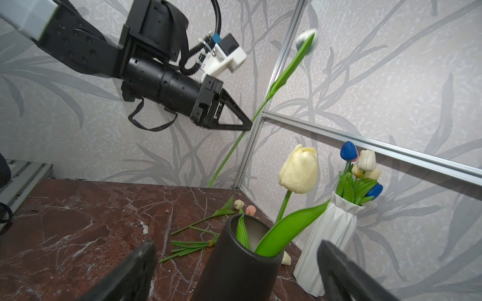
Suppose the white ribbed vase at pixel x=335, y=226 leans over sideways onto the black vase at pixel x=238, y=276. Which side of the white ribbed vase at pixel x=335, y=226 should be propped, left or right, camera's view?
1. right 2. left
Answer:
2. left
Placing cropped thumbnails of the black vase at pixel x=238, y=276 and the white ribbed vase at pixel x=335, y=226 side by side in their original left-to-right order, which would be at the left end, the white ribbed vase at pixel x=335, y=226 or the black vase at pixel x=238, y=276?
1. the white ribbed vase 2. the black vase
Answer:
2. the black vase
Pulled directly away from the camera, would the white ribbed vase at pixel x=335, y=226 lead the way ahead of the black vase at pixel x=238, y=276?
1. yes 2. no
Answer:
1. yes
